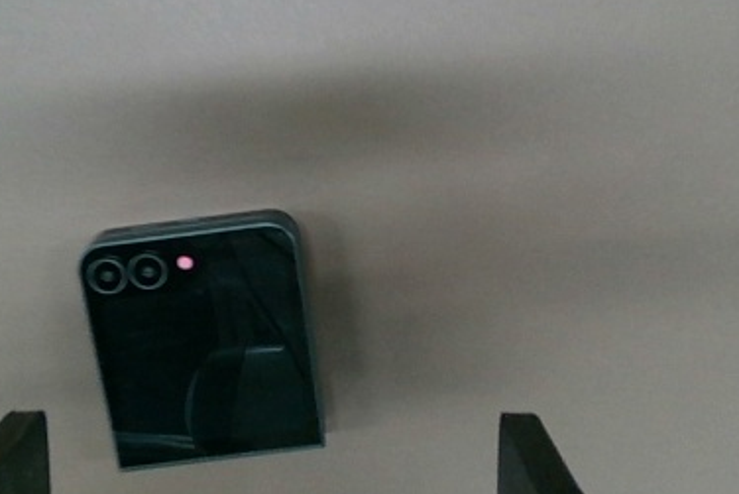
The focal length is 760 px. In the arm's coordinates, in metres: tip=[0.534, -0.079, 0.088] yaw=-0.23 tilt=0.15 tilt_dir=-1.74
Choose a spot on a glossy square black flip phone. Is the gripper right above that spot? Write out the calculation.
Glossy square black flip phone: pixel (203, 341)
Spot straight below the gripper: (287, 272)
Error right in the picture ≈ -0.028 m
Error up in the picture ≈ -0.023 m
Picture right, in the arm's axes = (cos(yaw), sin(yaw)) = (cos(-0.23), sin(-0.23)) = (0.974, -0.228)
Picture up, in the arm's axes = (-sin(yaw), cos(yaw)) = (0.228, 0.974)
Move = error right · picture right + error up · picture up = -0.028 · (0.974, -0.228) + (-0.023) · (0.228, 0.974) = (-0.033, -0.016) m
Target = tip + move = (0.534, -0.079) + (-0.033, -0.016) = (0.501, -0.095) m
Distance to move = √((-0.033)² + (-0.016)²) = 0.037 m
Lined up (within 0.02 m)? 0.037 ≥ 0.02, so no
